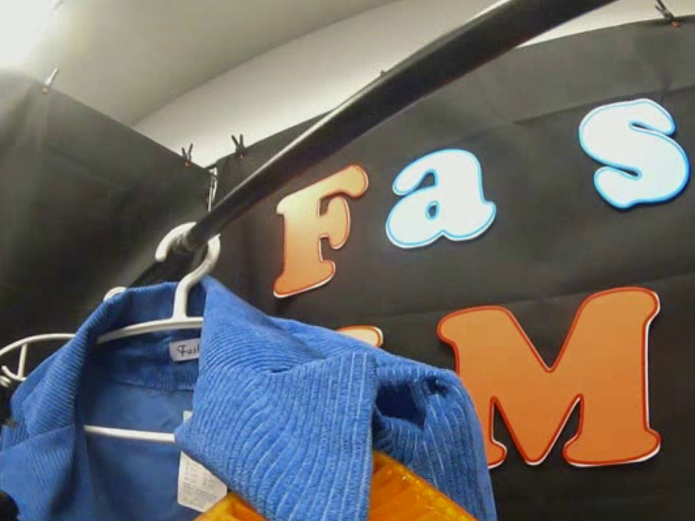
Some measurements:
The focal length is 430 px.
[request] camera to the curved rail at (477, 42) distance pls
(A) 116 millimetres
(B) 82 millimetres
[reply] (A) 116 millimetres
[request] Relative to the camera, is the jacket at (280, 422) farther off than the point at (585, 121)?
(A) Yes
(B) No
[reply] (B) No
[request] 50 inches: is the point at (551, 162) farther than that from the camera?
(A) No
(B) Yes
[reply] (A) No
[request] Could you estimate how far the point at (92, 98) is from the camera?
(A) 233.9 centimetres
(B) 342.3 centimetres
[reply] (A) 233.9 centimetres
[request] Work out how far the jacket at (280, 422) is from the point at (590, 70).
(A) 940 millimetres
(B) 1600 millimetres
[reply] (A) 940 millimetres
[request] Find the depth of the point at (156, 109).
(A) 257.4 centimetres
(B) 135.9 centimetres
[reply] (A) 257.4 centimetres
